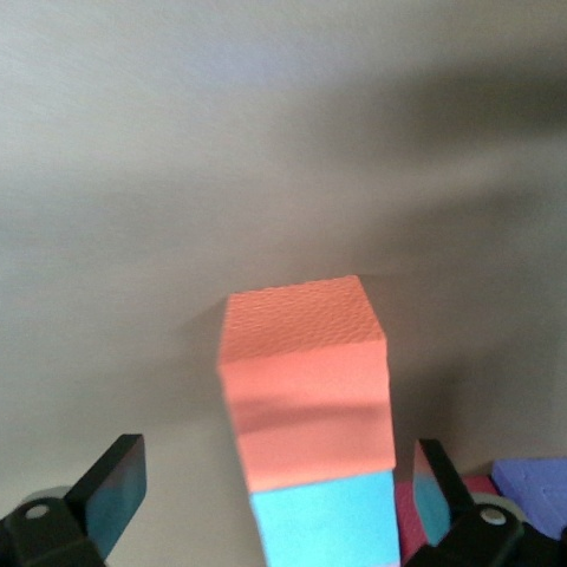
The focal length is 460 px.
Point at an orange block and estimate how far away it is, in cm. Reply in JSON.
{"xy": [304, 347], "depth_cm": 15.3}
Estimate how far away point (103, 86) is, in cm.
17.0
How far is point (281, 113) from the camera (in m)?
0.179
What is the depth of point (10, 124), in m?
0.172
